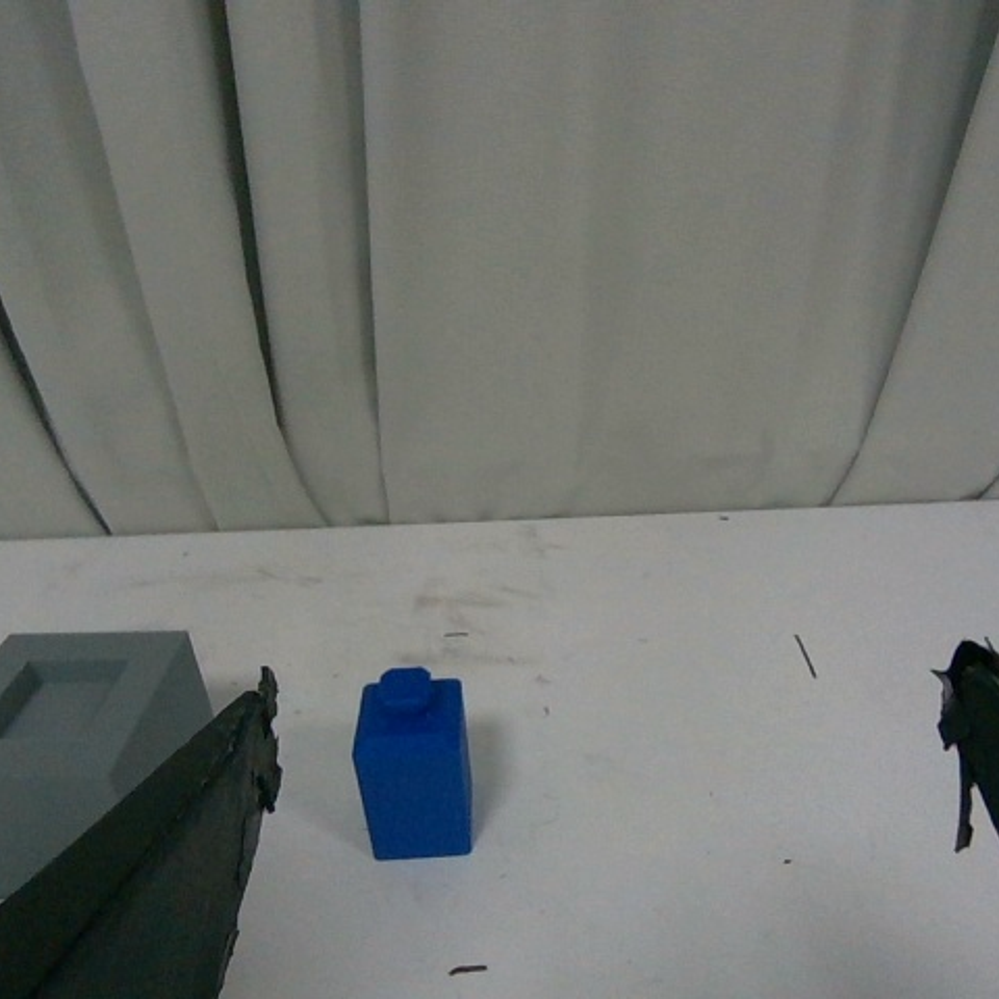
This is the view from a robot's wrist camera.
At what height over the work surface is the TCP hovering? 258 millimetres
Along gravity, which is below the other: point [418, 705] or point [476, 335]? Point [418, 705]
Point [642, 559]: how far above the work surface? 0 millimetres
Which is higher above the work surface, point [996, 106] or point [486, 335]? Point [996, 106]
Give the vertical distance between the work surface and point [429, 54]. 317 millimetres
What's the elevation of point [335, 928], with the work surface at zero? 0 millimetres
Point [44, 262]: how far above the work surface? 217 millimetres
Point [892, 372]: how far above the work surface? 121 millimetres
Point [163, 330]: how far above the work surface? 175 millimetres
